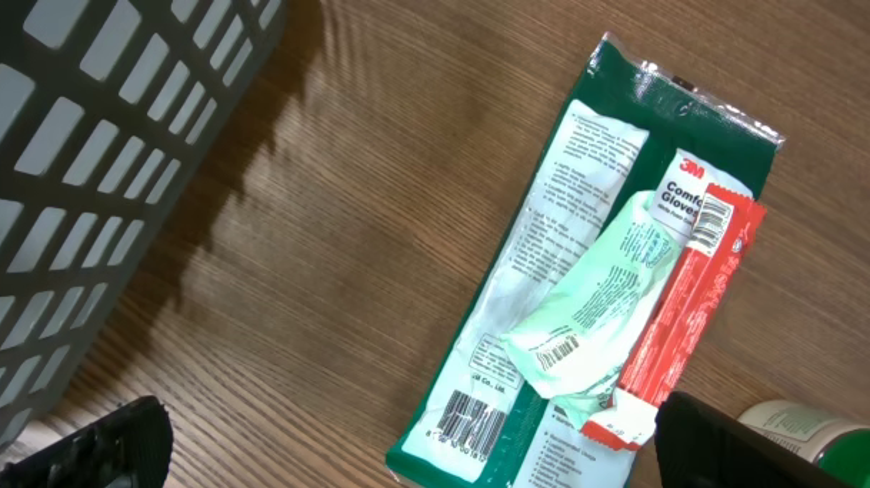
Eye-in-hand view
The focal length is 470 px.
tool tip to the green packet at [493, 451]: 0.197 metres
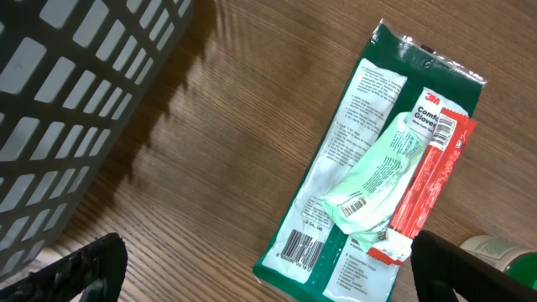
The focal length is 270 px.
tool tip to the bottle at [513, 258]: 0.260 metres
